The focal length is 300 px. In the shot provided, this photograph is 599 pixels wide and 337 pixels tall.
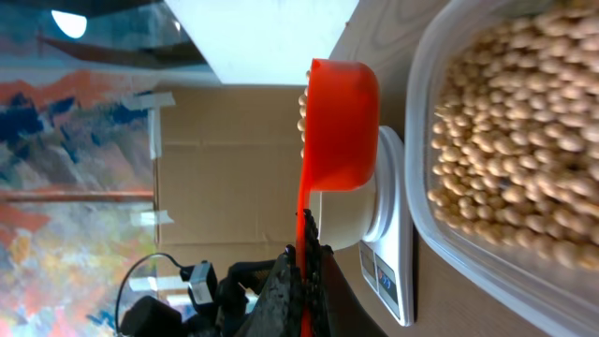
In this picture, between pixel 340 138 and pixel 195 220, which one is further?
pixel 195 220

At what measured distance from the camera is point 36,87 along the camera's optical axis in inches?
45.95

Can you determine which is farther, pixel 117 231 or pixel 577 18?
pixel 117 231

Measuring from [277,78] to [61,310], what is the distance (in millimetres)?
1229

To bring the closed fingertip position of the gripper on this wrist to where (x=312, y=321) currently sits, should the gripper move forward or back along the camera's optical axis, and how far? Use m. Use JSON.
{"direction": "back", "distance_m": 0.033}

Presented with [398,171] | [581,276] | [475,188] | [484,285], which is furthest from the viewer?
[398,171]

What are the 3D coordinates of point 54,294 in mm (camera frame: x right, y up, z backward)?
(-946, -498, -1176)

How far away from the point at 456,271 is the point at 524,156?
6.49 inches

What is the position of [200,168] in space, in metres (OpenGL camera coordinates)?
(-0.366, -0.007, -1.161)

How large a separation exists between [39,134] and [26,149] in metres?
0.076

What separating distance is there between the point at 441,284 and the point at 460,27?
0.223 meters

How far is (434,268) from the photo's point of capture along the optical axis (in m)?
0.284

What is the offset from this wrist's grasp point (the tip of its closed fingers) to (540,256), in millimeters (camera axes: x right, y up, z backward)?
(86, 3, -11)

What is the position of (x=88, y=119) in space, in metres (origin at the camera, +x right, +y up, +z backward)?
(-0.813, 0.187, -1.175)

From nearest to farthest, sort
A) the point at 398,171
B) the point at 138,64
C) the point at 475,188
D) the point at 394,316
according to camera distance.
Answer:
1. the point at 475,188
2. the point at 398,171
3. the point at 394,316
4. the point at 138,64

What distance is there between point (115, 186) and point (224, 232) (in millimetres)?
464

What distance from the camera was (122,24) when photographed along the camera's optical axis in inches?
44.67

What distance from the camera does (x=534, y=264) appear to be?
10.5 centimetres

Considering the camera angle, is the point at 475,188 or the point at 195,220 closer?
the point at 475,188

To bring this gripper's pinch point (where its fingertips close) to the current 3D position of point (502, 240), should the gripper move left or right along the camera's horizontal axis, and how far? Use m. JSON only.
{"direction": "right", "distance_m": 0.084}

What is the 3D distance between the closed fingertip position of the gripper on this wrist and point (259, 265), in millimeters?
423

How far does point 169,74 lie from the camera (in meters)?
1.157

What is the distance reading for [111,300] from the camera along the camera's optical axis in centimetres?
118.5

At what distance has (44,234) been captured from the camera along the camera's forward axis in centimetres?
117.2

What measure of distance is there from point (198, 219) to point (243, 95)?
19.81 inches

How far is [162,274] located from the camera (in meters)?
1.189

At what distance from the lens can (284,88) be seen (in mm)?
1165
